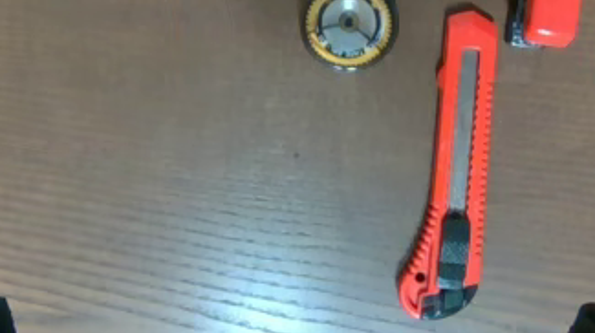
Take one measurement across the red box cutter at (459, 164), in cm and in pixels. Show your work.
True size: about 14.5 cm
Endpoints: (432, 317), (487, 18)
Apparent size = sqrt((487 - 432)^2 + (317 - 18)^2) = 304 px
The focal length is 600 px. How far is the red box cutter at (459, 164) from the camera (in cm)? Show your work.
Distance from the camera = focal length * true size / apparent size = 600 * 14.5 / 304 = 28.6 cm
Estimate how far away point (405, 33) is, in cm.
29.4
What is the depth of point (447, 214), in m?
0.284
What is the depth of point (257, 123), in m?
0.300
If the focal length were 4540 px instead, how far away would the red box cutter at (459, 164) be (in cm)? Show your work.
Distance from the camera = focal length * true size / apparent size = 4540 * 14.5 / 304 = 216.5 cm
